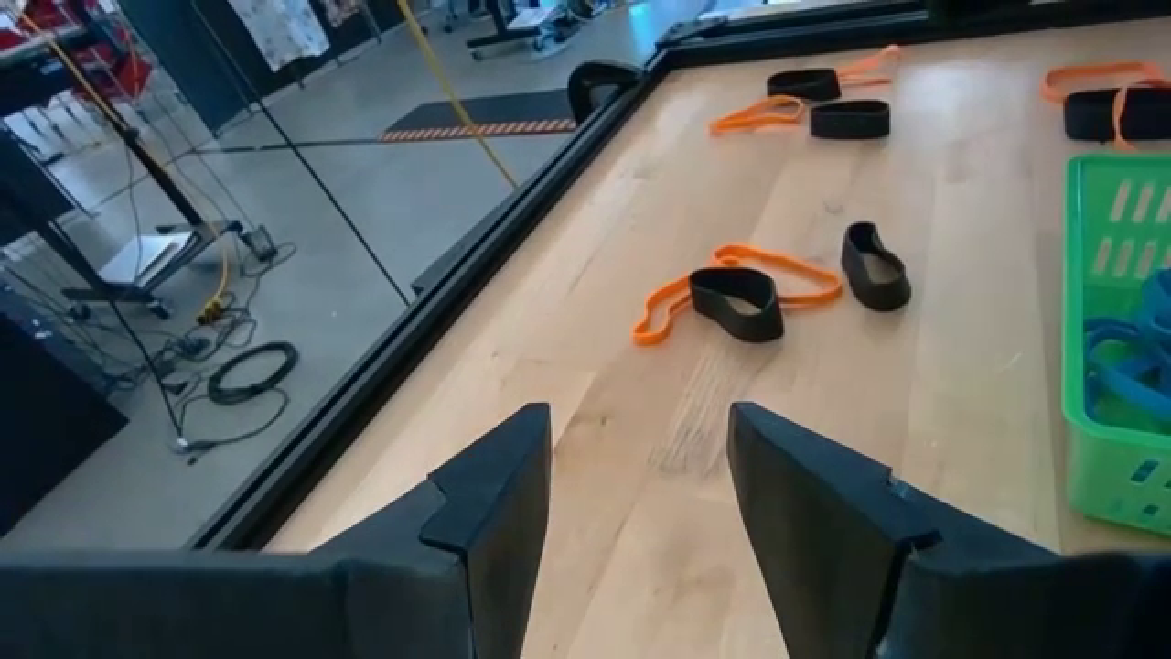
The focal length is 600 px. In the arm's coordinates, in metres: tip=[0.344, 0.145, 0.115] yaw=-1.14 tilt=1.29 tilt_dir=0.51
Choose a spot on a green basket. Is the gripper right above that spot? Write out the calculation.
Green basket: at (1117, 183)
Spot straight below the gripper: below the image
Gap right in the image ≈ 0.192 m
Gap up in the image ≈ 0.150 m
Image right, in the arm's axes = (cos(yaw), sin(yaw)) = (cos(-1.14), sin(-1.14)) = (0.418, -0.909)
Image up, in the arm's axes = (-sin(yaw), cos(yaw)) = (0.909, 0.418)
Move = gap right × image right + gap up × image up = 0.192 × (0.418, -0.909) + 0.150 × (0.909, 0.418) = (0.217, -0.112) m
New position = tip + move = (0.344, 0.145) + (0.217, -0.112) = (0.561, 0.033) m
Distance to move = √(0.217² + (-0.112)²) = 0.244 m
Lined up (within 0.02 m)? 0.244 ≥ 0.02, so no
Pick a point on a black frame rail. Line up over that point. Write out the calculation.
Black frame rail: at (405, 346)
Spot straight below the gripper: below the image
Gap right in the image ≈ -0.148 m
Gap up in the image ≈ 0.196 m
Image right, in the arm's axes = (cos(yaw), sin(yaw)) = (cos(-1.14), sin(-1.14)) = (0.418, -0.909)
Image up, in the arm's axes = (-sin(yaw), cos(yaw)) = (0.909, 0.418)
Move = gap right × image right + gap up × image up = -0.148 × (0.418, -0.909) + 0.196 × (0.909, 0.418) = (0.116, 0.216) m
New position = tip + move = (0.344, 0.145) + (0.116, 0.216) = (0.460, 0.361) m
Distance to move = √(0.116² + 0.216²) = 0.245 m
Already lined up (within 0.02 m)? 0.245 ≥ 0.02, so no
